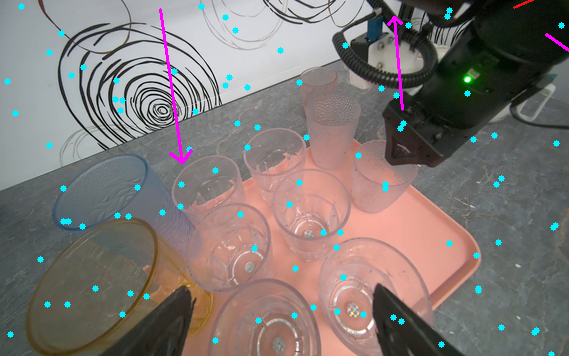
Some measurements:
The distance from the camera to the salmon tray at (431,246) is 25.8 cm.
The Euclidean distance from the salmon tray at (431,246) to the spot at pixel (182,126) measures 53.0 cm.
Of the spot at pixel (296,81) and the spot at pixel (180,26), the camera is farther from the spot at pixel (296,81).
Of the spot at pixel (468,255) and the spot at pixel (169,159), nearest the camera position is the spot at pixel (468,255).
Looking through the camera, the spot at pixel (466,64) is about 14.1 cm away.
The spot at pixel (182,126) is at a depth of 48.1 cm.
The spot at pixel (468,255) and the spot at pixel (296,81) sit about 49.4 cm from each other.
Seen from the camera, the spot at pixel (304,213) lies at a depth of 30.8 cm.
